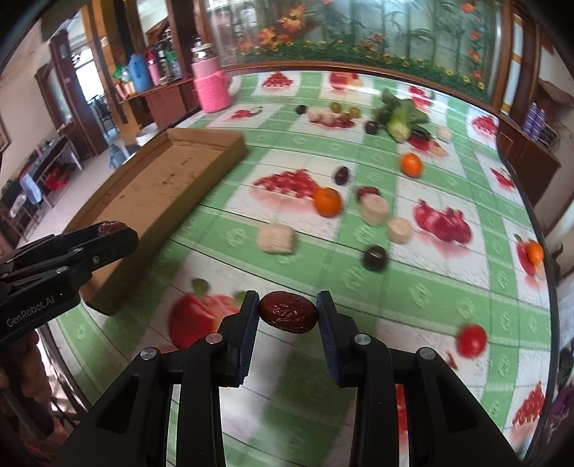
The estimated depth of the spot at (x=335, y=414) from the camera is 4.9 inches.
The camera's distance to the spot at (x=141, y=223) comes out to 9.8 inches.
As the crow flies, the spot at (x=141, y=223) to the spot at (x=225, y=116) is 12.7 inches.
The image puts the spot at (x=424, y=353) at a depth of 2.4 inches.
